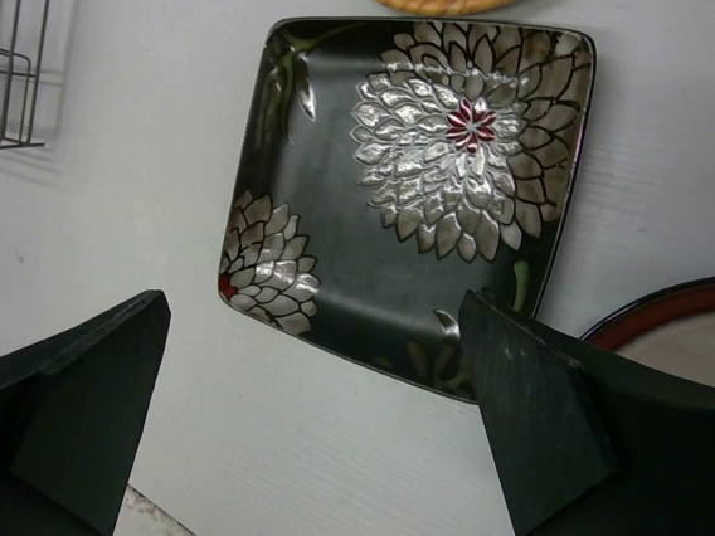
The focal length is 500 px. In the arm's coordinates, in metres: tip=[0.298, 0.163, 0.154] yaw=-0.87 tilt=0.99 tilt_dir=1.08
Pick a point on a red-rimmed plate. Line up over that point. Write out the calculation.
Red-rimmed plate: pixel (667, 310)
Where the gripper would land: (442, 276)
Offset right in the picture ≈ 0.102 m
Offset up in the picture ≈ -0.013 m
Picture right, in the arm's axes = (cos(yaw), sin(yaw)) = (cos(-0.87), sin(-0.87)) = (0.645, -0.764)
Picture up, in the arm's axes = (-sin(yaw), cos(yaw)) = (0.764, 0.645)
Move = offset right × picture right + offset up × picture up = 0.102 × (0.645, -0.764) + (-0.013) × (0.764, 0.645) = (0.056, -0.086) m
New position = tip + move = (0.298, 0.163) + (0.056, -0.086) = (0.354, 0.077) m
Distance to move = √(0.056² + (-0.086)²) = 0.103 m
Lined up already (within 0.02 m)? 0.103 ≥ 0.02, so no
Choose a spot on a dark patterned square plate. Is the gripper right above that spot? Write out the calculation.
Dark patterned square plate: pixel (416, 196)
Where the gripper would land: (442, 276)
Offset right in the picture ≈ -0.017 m
Offset up in the picture ≈ 0.045 m
Picture right, in the arm's axes = (cos(yaw), sin(yaw)) = (cos(-0.87), sin(-0.87)) = (0.645, -0.764)
Picture up, in the arm's axes = (-sin(yaw), cos(yaw)) = (0.764, 0.645)
Move = offset right × picture right + offset up × picture up = -0.017 × (0.645, -0.764) + 0.045 × (0.764, 0.645) = (0.023, 0.042) m
New position = tip + move = (0.298, 0.163) + (0.023, 0.042) = (0.321, 0.205) m
Distance to move = √(0.023² + 0.042²) = 0.048 m
Lined up (within 0.02 m)? 0.048 ≥ 0.02, so no
